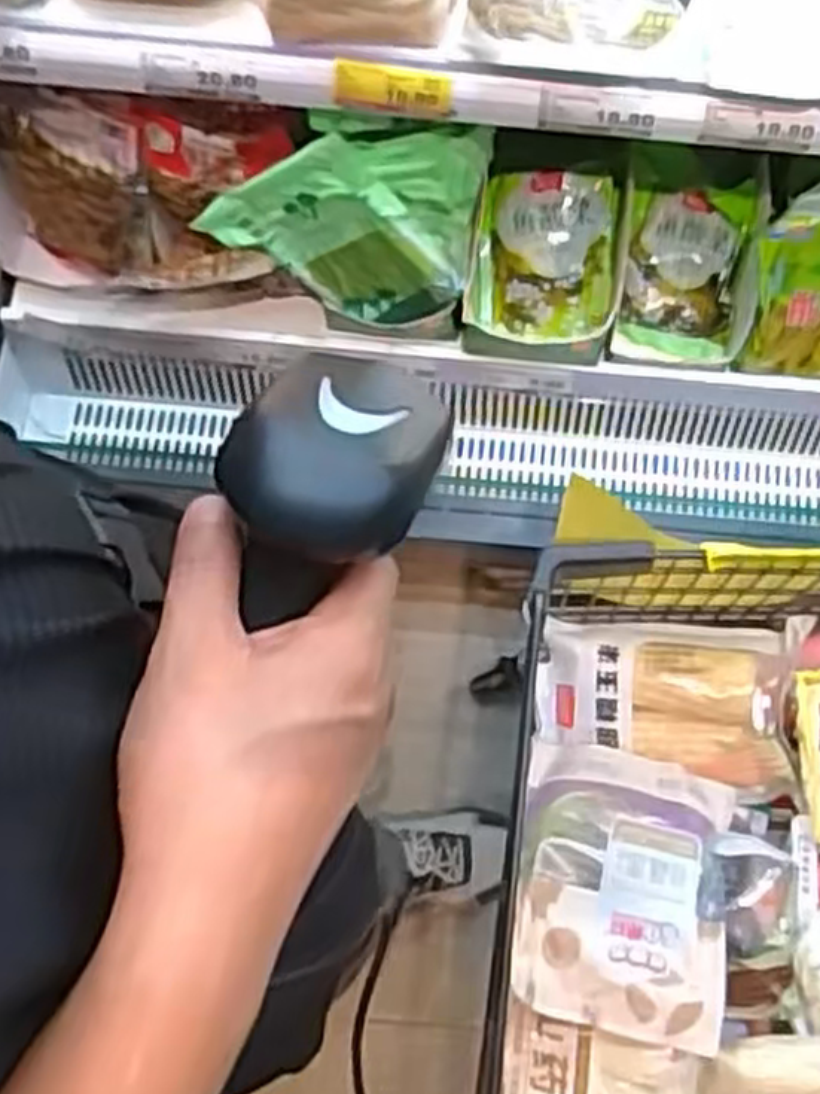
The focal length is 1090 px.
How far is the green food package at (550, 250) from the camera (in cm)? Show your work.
Edge pixels: (545, 169), (545, 353)
Physical span ≈ 17.8 cm
Span in the image = 353 - 169 = 184 px
Distance = focal length · physical span / span in the image = 1090 · 17.8 / 184 = 105.4 cm
